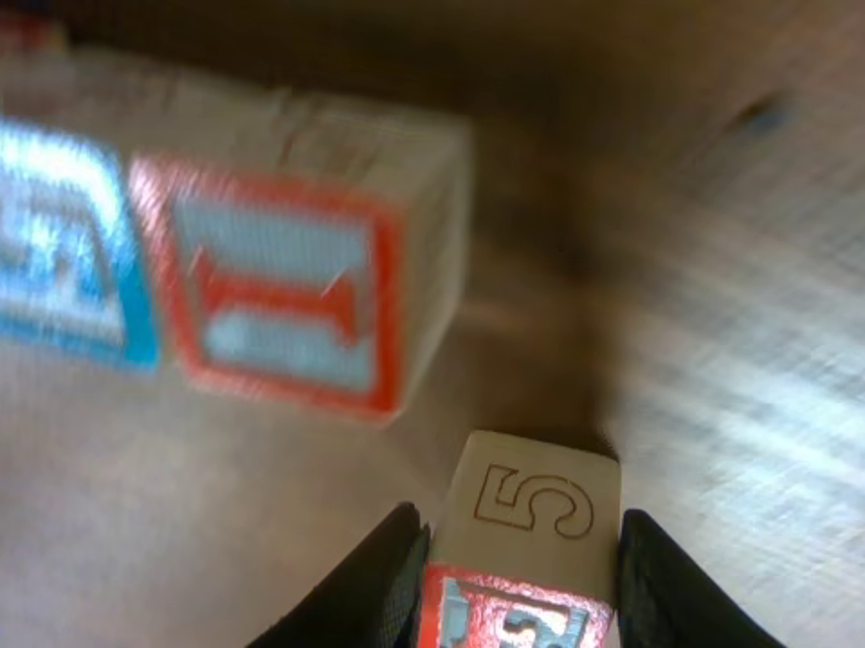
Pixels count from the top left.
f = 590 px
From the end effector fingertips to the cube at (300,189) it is 64 millimeters.
